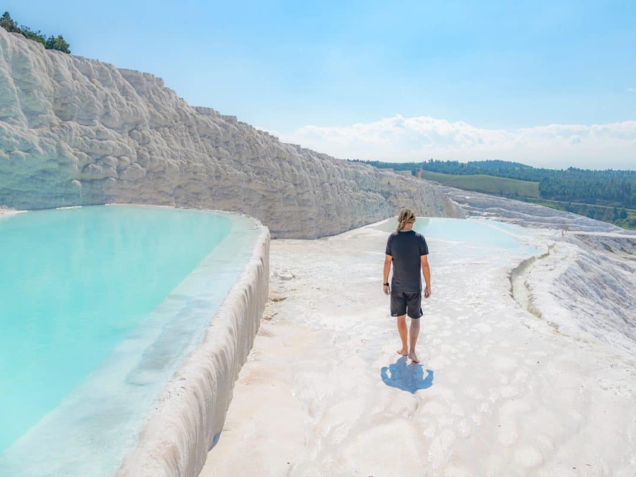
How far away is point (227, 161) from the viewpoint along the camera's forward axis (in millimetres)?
19140

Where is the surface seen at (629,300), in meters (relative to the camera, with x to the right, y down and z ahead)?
(9.03, 1.81, 11.84)

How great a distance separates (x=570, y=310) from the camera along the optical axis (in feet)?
20.2

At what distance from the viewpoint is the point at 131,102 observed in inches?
639

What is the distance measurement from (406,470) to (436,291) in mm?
4390

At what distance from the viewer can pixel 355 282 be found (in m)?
7.24

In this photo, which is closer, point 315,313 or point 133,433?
point 133,433

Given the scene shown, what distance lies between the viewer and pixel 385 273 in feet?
12.5

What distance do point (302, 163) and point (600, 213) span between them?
6633 cm

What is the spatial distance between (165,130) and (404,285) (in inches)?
635

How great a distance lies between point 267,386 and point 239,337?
1.42ft

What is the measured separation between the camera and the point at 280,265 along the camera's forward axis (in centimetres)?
856

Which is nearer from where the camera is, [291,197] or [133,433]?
[133,433]

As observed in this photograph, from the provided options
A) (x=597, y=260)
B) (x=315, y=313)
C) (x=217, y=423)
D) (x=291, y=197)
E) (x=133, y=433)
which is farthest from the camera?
(x=291, y=197)

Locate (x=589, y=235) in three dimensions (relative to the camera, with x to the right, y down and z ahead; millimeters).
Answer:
(21008, -213, 31557)

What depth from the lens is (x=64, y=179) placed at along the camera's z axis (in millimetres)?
12654

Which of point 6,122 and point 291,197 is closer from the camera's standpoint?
point 6,122

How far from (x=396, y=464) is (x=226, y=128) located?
1920 centimetres

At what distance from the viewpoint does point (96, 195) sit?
1374cm

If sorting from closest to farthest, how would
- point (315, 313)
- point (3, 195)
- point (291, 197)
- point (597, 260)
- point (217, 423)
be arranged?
1. point (217, 423)
2. point (315, 313)
3. point (3, 195)
4. point (597, 260)
5. point (291, 197)

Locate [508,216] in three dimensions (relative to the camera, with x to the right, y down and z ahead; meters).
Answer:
(18.87, -2.17, 40.61)

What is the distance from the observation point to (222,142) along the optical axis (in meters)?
19.4

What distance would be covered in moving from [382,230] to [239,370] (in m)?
22.2
